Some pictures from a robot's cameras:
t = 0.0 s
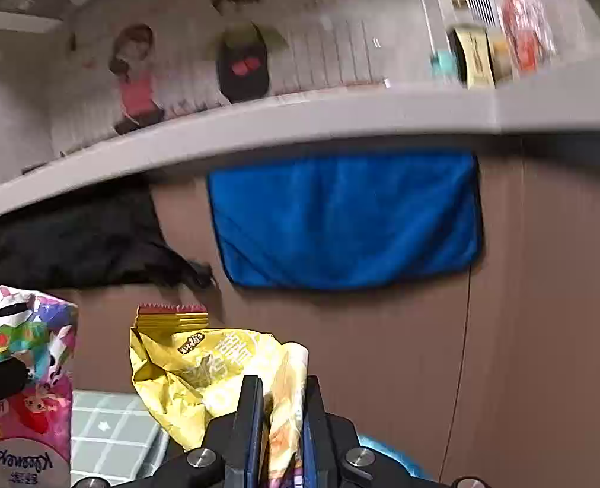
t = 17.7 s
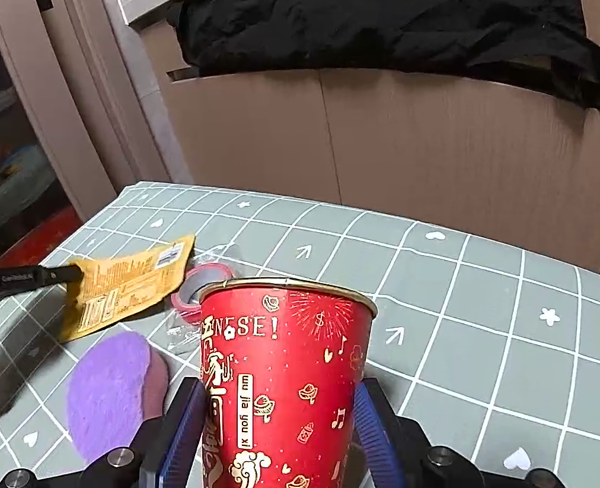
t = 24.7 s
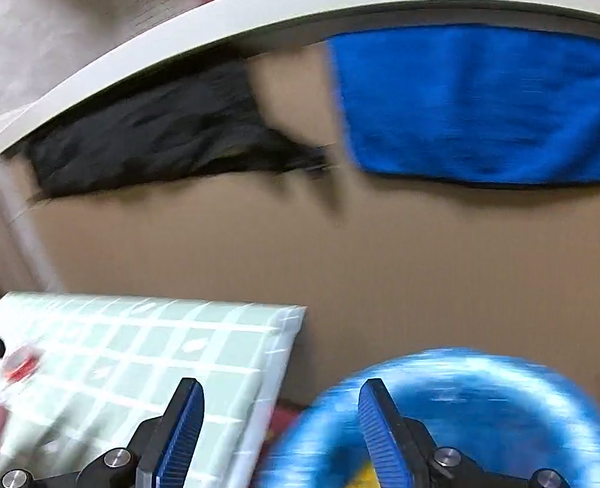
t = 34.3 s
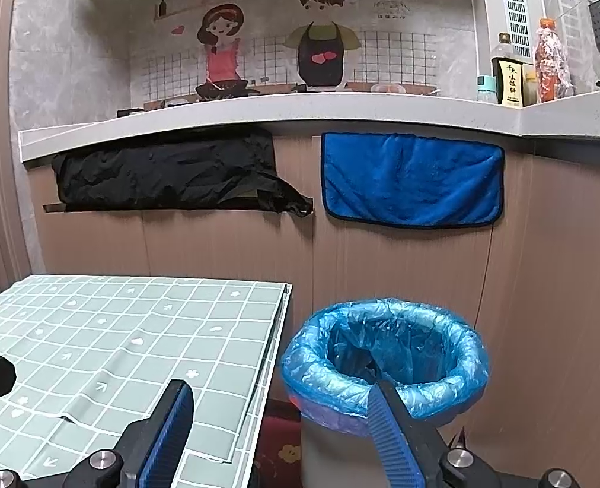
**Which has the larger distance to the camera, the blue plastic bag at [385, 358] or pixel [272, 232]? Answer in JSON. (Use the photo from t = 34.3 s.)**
{"value": "pixel [272, 232]"}

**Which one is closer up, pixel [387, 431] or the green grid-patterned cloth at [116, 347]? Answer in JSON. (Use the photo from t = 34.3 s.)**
{"value": "pixel [387, 431]"}

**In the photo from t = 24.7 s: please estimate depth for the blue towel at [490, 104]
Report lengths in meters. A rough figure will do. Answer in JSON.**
{"value_m": 0.31}

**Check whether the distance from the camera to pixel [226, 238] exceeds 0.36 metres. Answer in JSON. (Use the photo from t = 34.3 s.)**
{"value": true}

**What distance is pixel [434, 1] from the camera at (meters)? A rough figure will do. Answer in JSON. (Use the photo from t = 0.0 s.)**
{"value_m": 0.74}

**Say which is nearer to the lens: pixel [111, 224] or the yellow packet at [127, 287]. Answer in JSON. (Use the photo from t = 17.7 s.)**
{"value": "yellow packet at [127, 287]"}

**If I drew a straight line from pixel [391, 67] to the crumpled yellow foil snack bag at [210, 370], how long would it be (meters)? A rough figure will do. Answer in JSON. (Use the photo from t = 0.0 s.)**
{"value_m": 0.97}

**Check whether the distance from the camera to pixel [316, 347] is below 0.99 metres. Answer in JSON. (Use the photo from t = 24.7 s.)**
{"value": true}

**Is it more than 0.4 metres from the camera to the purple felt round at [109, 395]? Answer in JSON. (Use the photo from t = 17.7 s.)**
{"value": false}

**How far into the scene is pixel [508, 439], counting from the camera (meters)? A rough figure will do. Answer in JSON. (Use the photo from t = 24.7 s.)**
{"value_m": 0.22}

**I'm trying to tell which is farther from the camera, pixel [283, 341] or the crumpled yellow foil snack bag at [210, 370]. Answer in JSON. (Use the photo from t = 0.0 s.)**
{"value": "pixel [283, 341]"}

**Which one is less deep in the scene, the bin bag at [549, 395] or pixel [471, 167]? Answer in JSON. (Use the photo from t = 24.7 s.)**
{"value": "bin bag at [549, 395]"}

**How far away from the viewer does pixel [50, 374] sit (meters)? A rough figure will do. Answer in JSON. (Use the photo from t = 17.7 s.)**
{"value_m": 0.24}

